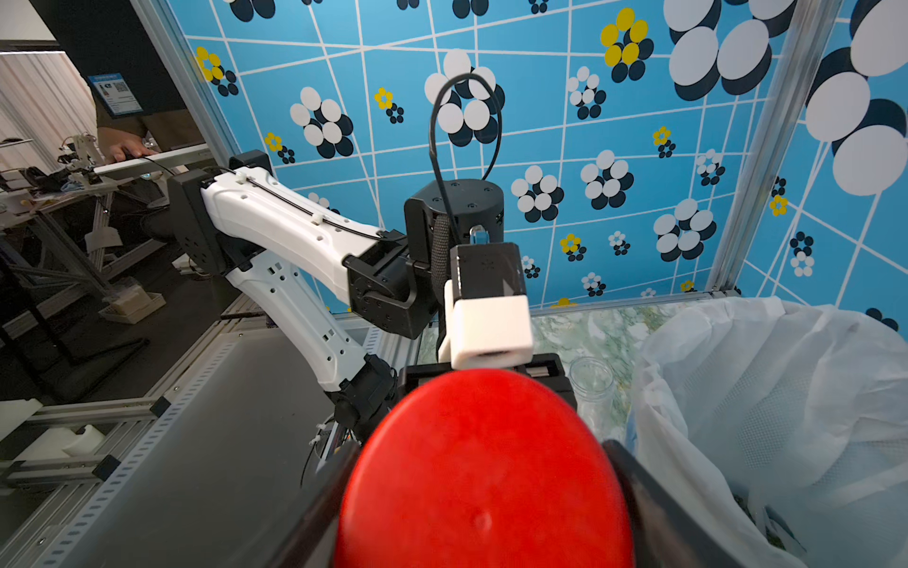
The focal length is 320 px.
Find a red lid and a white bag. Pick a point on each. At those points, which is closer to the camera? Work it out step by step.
Red lid: at (484, 482), depth ≈ 6.7 cm
White bag: at (771, 395), depth ≈ 32.7 cm
Comparison: 6.7 < 32.7
Closer to the camera: red lid
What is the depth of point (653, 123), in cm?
56.4
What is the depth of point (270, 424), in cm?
57.4
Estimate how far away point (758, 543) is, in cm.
16.9
